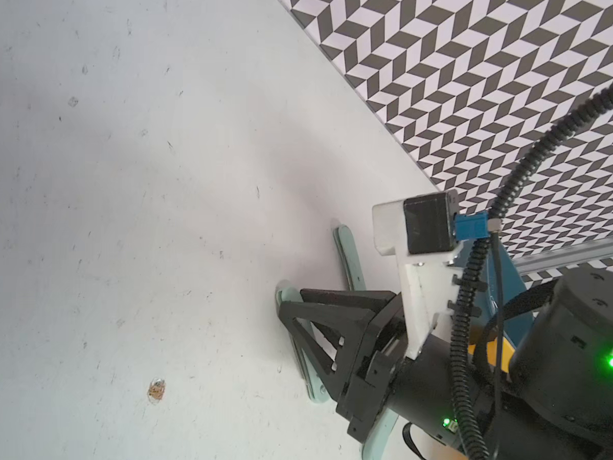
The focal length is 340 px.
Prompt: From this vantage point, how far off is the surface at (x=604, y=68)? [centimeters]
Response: It's roughly 46.8 centimeters from the lens.

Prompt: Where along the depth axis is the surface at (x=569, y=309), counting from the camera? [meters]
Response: Somewhere near 0.162 meters.

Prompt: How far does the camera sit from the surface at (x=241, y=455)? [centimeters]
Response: I'd estimate 21.9 centimeters.

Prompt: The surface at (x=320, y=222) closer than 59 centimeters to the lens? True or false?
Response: True

